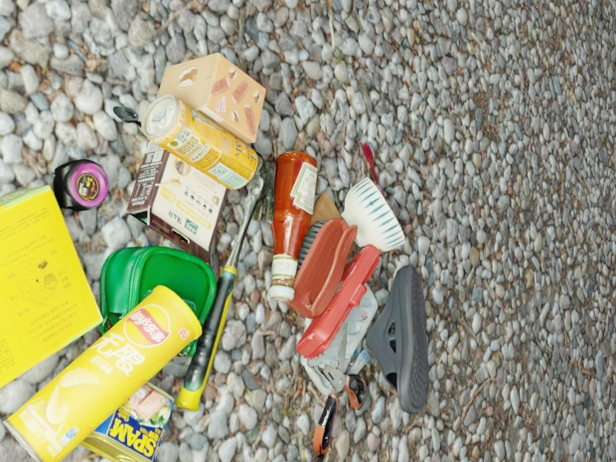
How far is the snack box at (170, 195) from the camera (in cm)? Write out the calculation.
Edges: (148, 143), (209, 262)
True span across the line of sight: about 16.2 cm
Span in pixels = sqrt((209 - 148)^2 + (262 - 143)^2) = 134 px
Focal length: about 910 px
Depth = focal length * true span / span in pixels = 910 * 16.2 / 134 = 110.0 cm
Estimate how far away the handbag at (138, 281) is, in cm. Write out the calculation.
Edges: (99, 288), (216, 288)
True span across the line of sight: about 13.5 cm
Span in pixels = 216 - 99 = 117 px
Depth = focal length * true span / span in pixels = 910 * 13.5 / 117 = 105.0 cm
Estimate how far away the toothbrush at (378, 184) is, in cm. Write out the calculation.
Edges: (368, 143), (389, 250)
True span across the line of sight: about 17.8 cm
Span in pixels = sqrt((389 - 368)^2 + (250 - 143)^2) = 109 px
Depth = focal length * true span / span in pixels = 910 * 17.8 / 109 = 148.6 cm
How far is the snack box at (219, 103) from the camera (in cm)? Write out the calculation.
Edges: (165, 69), (259, 122)
True span across the line of sight: about 13.4 cm
Span in pixels = sqrt((259 - 165)^2 + (122 - 69)^2) = 108 px
Depth = focal length * true span / span in pixels = 910 * 13.4 / 108 = 112.9 cm
